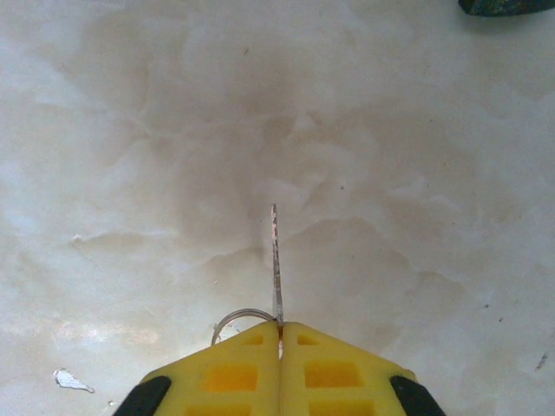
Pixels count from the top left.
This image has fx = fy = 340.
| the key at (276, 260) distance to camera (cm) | 10.7 |
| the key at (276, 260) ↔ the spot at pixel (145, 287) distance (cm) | 4.1 |
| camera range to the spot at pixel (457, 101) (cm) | 10.6 |
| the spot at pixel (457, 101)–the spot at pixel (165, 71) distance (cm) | 8.9 |
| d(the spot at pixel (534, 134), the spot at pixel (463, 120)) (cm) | 2.6 |
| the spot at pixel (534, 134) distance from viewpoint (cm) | 11.1 |
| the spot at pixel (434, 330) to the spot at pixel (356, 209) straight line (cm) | 5.2 |
